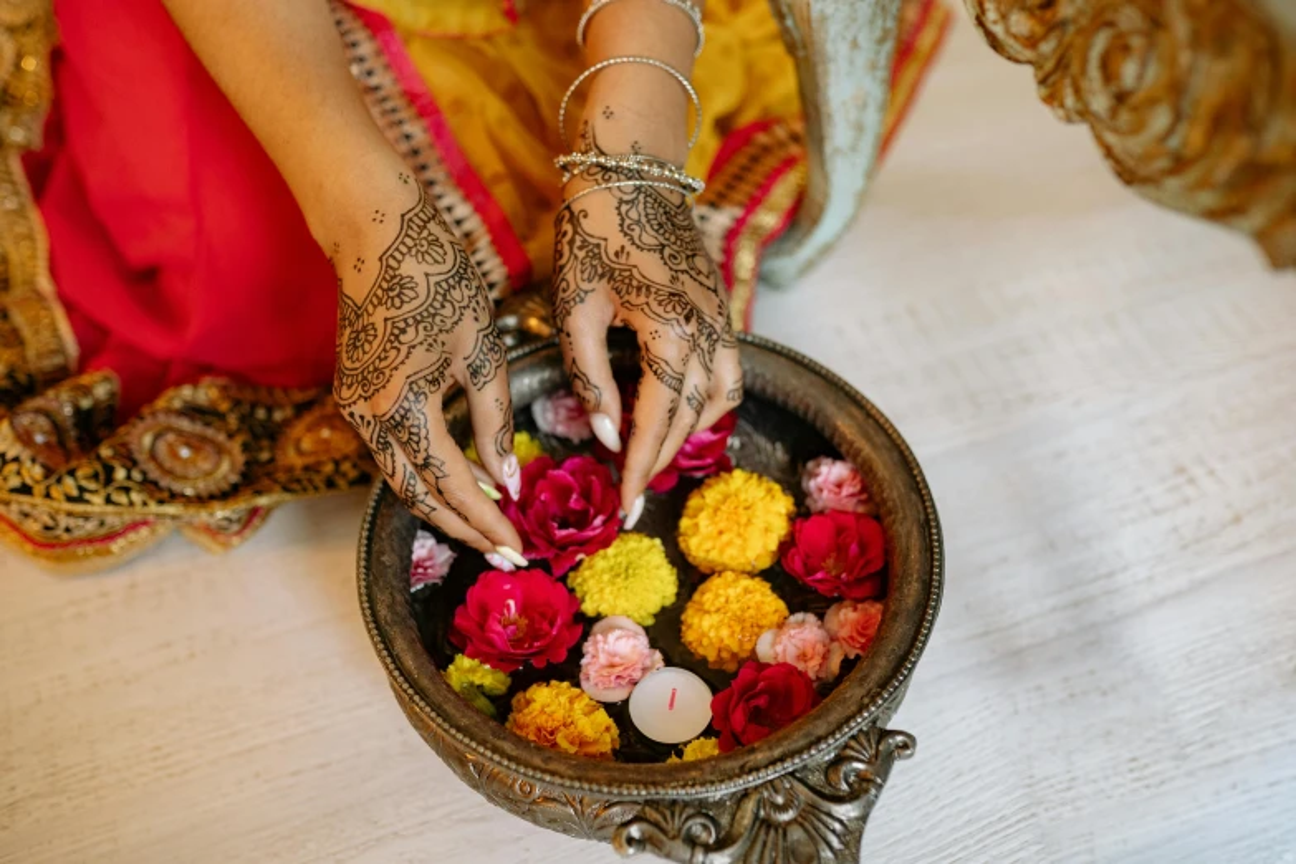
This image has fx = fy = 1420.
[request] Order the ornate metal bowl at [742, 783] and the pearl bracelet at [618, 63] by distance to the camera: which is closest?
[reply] The ornate metal bowl
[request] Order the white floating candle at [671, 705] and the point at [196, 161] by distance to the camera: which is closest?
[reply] The white floating candle at [671, 705]
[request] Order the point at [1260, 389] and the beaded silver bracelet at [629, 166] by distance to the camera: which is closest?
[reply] The beaded silver bracelet at [629, 166]
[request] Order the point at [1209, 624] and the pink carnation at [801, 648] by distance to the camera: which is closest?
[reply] The pink carnation at [801, 648]
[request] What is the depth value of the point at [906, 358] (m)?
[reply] 0.881m
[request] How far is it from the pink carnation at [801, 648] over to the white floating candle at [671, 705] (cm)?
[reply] 6.4cm
